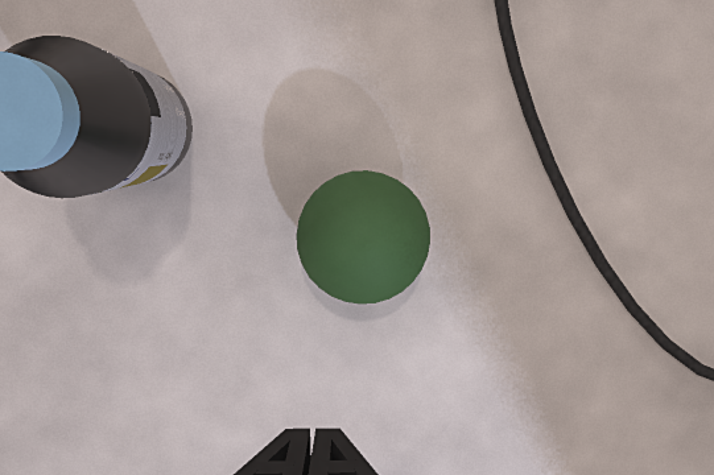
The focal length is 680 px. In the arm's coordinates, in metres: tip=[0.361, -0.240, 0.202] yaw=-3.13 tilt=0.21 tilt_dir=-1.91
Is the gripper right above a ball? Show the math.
Ball: pixel (363, 236)
Spot straight below the gripper: (314, 271)
Error right in the image ≈ 0.018 m
Error up in the image ≈ 0.024 m
Image right, in the arm's axes = (cos(yaw), sin(yaw)) = (cos(-3.13), sin(-3.13)) = (-1.000, -0.012)
Image up, in the arm's axes = (-sin(yaw), cos(yaw)) = (0.012, -1.000)
Move = error right · image right + error up · image up = 0.018 · (-1.000, -0.012) + 0.024 · (0.012, -1.000) = (-0.018, -0.024) m
Goal = tip + move = (0.361, -0.240) + (-0.018, -0.024) = (0.343, -0.264) m
Length of the move = √((-0.018)² + (-0.024)²) = 0.030 m
Lined up (within 0.02 m)? 0.030 ≥ 0.02, so no
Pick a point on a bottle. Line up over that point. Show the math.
Bottle: pixel (69, 118)
Spot straight below the gripper: (314, 271)
Error right in the image ≈ -0.064 m
Error up in the image ≈ 0.066 m
Image right, in the arm's axes = (cos(yaw), sin(yaw)) = (cos(-3.13), sin(-3.13)) = (-1.000, -0.012)
Image up, in the arm's axes = (-sin(yaw), cos(yaw)) = (0.012, -1.000)
Move = error right · image right + error up · image up = -0.064 · (-1.000, -0.012) + 0.066 · (0.012, -1.000) = (0.065, -0.065) m
Goal = tip + move = (0.361, -0.240) + (0.065, -0.065) = (0.426, -0.305) m
Length of the move = √(0.065² + (-0.065)²) = 0.092 m
Lined up already (within 0.02 m)? 0.092 ≥ 0.02, so no
